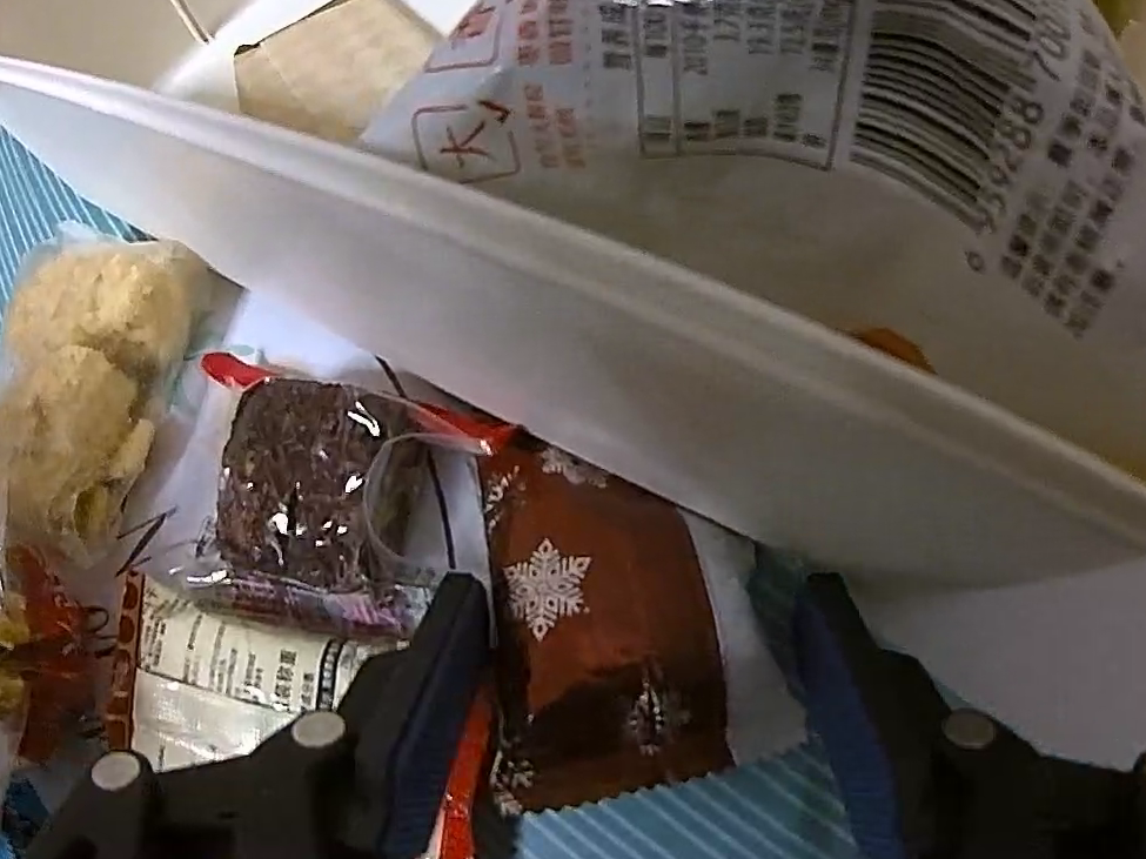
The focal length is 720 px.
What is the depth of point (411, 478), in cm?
13.6
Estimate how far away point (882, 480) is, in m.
0.064
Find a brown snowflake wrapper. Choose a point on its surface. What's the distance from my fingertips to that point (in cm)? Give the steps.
Where the fingertips would meet: at (645, 602), depth: about 12.9 cm
Brown snowflake wrapper: at (639, 672), depth: about 10.5 cm
Forward = object depth - fingertip depth = 10.5 - 12.9 = -2.4 cm
Right of the fingertips: about -0.1 cm
Down from the fingertips: about 0.5 cm
Straight-line distance = sqrt(forward^2 + right^2 + down^2) = sqrt((-2.4)^2 + (-0.1)^2 + 0.5^2) = 2.5 cm
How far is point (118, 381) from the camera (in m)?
0.141
